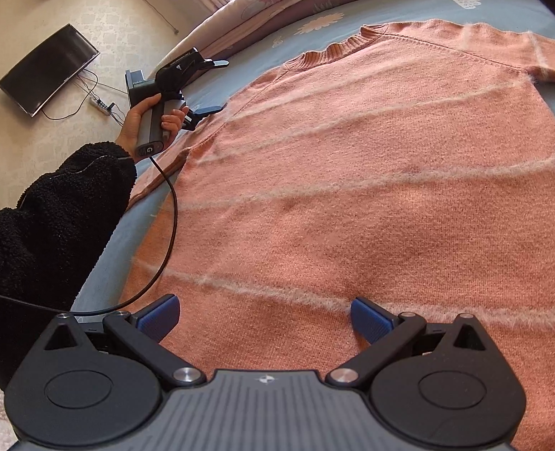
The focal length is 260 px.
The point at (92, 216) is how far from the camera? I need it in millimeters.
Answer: 286mm
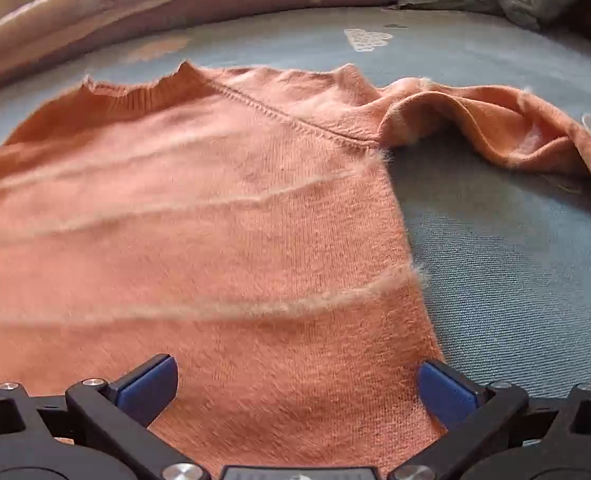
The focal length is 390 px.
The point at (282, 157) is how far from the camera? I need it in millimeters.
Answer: 280mm
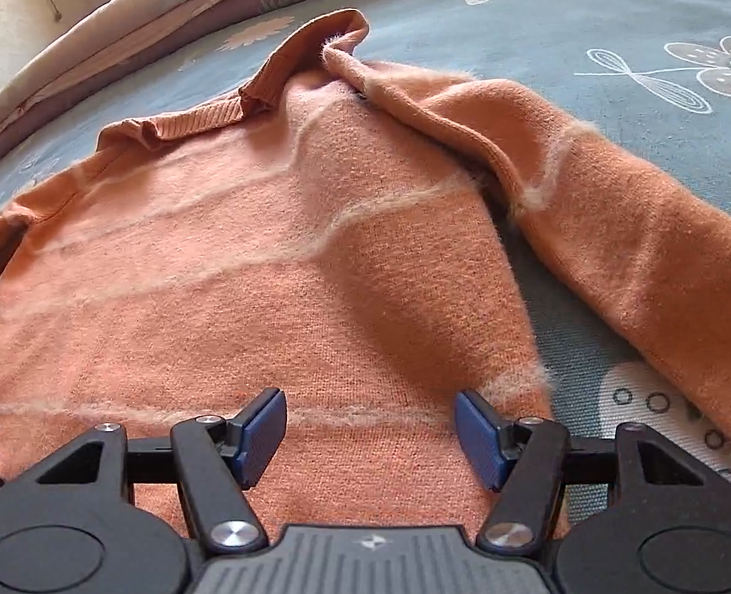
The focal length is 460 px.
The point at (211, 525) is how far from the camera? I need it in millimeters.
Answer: 58mm
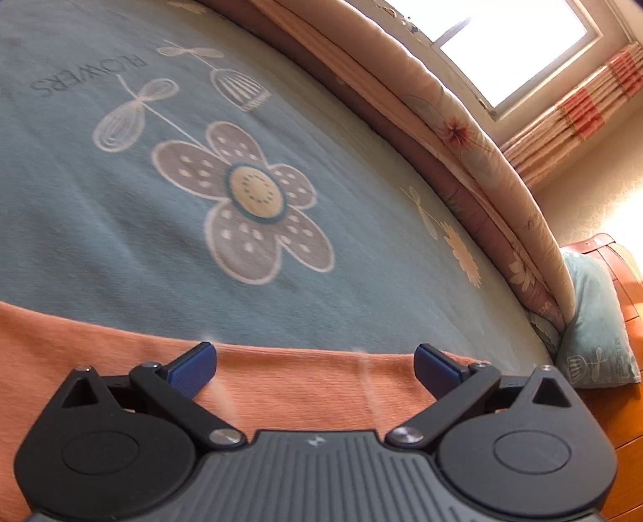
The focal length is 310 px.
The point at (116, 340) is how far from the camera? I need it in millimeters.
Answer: 118mm
